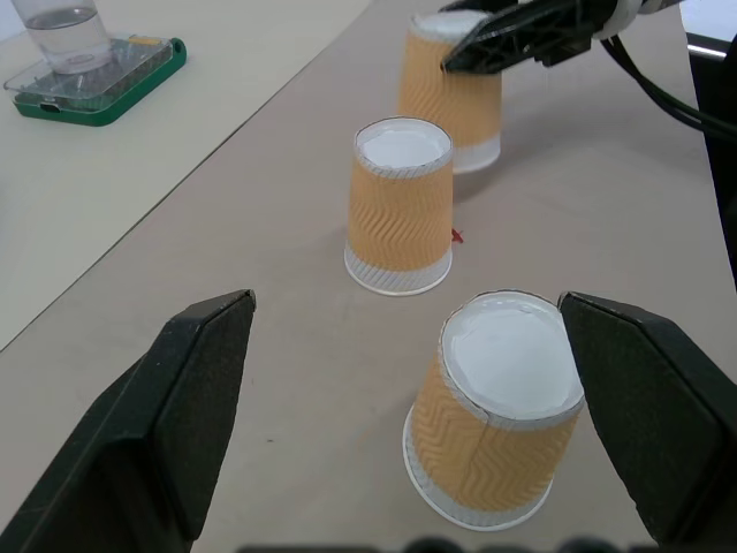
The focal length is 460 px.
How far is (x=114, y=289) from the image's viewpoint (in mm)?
286

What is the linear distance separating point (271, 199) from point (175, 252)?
0.259 feet

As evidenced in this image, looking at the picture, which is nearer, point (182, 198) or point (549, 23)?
point (549, 23)

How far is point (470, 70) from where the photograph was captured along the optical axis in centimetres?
28.4

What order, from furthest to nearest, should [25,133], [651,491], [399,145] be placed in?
1. [25,133]
2. [399,145]
3. [651,491]

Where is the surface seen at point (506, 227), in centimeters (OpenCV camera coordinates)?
(9.4, -3.5, 31.2)

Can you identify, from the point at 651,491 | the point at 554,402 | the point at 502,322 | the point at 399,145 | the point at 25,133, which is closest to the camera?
the point at 651,491

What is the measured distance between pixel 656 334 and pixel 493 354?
0.079 m

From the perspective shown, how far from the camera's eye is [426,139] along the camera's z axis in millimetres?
236

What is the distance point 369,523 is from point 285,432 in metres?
0.057

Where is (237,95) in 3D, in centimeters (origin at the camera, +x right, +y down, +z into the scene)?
(-13.2, -18.4, 45.5)

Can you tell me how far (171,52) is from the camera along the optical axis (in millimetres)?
489

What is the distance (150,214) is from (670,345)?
0.341 meters

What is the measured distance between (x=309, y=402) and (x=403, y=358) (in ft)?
0.180

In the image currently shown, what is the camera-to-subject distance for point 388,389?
0.234 meters

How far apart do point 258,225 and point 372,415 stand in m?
0.164

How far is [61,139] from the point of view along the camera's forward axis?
40.6 centimetres

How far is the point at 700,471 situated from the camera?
6.1cm

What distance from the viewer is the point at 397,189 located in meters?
0.226

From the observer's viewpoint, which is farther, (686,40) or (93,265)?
(686,40)

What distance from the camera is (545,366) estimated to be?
0.478ft

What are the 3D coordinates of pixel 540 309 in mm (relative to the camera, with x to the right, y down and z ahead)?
(61, 11, 160)

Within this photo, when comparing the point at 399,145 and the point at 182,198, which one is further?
the point at 182,198
